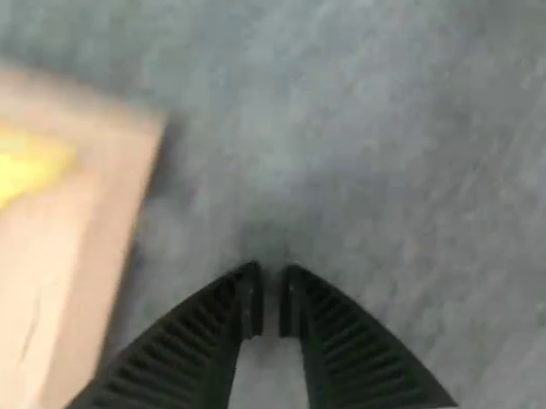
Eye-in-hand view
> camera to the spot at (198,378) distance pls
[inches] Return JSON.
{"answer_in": 3.4}
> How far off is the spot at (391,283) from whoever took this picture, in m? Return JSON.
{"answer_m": 0.125}
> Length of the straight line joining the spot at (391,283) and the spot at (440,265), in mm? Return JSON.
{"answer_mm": 15}
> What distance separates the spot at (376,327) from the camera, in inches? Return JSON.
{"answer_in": 3.9}
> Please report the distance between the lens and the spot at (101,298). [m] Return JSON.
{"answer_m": 0.113}
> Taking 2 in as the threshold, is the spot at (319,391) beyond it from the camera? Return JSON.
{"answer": true}
